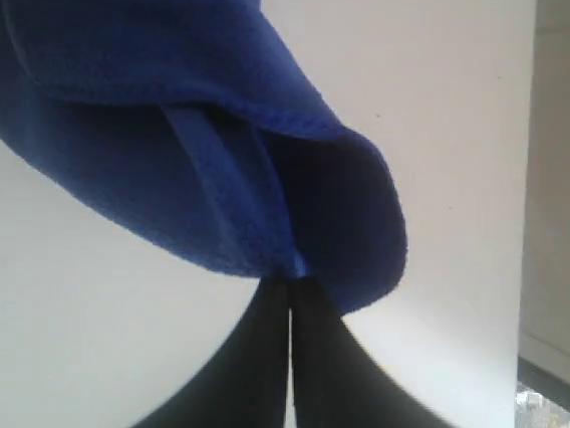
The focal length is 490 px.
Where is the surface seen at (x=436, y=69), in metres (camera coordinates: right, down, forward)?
(0.122, -0.117, 0.396)

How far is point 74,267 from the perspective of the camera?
309 millimetres

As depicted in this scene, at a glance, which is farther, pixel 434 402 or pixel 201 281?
pixel 434 402

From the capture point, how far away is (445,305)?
0.457 m

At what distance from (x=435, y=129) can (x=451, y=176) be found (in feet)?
0.152

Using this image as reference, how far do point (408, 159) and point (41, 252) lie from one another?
276mm

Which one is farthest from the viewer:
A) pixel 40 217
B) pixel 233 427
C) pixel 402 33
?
pixel 402 33

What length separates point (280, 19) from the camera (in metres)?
0.330

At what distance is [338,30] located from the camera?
1.150 ft

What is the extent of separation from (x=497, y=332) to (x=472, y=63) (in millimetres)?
260

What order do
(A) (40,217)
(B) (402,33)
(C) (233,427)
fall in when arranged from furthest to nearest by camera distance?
(B) (402,33) > (A) (40,217) > (C) (233,427)

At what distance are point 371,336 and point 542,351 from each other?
0.704 meters

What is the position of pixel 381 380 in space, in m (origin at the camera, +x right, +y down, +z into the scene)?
(0.015, 0.025, 0.077)

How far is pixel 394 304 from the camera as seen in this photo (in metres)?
0.430

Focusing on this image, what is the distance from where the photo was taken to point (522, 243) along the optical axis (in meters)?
0.485

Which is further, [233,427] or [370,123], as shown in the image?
[370,123]

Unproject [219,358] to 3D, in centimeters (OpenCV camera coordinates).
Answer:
(-1.1, 2.3, 8.3)

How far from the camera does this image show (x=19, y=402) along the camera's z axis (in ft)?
1.026

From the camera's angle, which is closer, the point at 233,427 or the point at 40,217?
the point at 233,427

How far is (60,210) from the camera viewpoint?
11.74 inches

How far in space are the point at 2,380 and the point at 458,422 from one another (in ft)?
1.316

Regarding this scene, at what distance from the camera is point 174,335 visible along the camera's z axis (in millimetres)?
348

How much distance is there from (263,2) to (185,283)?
0.197m
